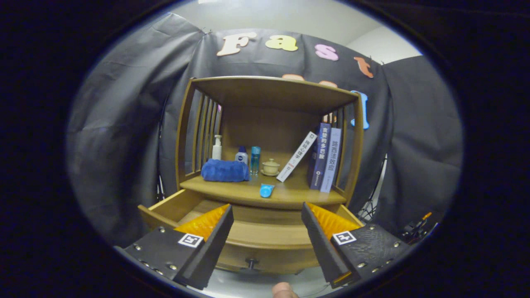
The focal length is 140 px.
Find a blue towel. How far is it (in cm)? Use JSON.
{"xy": [223, 171], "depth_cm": 44.8}
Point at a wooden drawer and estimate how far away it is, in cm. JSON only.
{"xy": [267, 236], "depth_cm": 32.6}
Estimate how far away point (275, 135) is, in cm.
69.5
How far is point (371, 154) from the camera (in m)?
0.739
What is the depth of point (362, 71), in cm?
72.2
